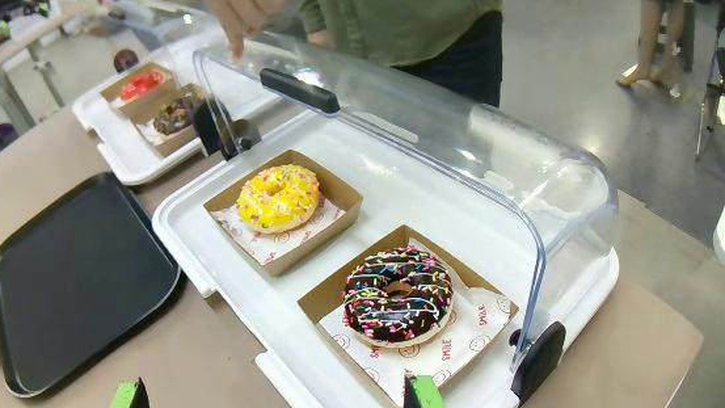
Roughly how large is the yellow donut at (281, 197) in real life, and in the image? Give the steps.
Actual size ≈ 9.0 cm
Edges: (238, 209), (318, 189)
Size in the image = √((318 − 238)² + (209 − 189)²) = 82 px
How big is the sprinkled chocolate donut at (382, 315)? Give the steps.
Actual size ≈ 8.9 cm
Edges: (344, 294), (451, 294)
Size in the image = 451 − 344 = 107 px
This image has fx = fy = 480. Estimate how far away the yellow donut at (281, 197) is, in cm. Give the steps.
Depth = focal length × actual size / size in the image = 480 × 9.0 / 82 = 52.7 cm
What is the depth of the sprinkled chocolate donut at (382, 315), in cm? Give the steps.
Depth = focal length × actual size / size in the image = 480 × 8.9 / 107 = 39.9 cm
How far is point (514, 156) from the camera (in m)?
0.271
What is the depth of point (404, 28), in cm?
61.7
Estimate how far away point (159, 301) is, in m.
0.496
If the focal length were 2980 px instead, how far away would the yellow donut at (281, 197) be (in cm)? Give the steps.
Depth = focal length × actual size / size in the image = 2980 × 9.0 / 82 = 327.1 cm
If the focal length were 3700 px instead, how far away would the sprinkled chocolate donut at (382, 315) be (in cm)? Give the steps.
Depth = focal length × actual size / size in the image = 3700 × 8.9 / 107 = 307.8 cm
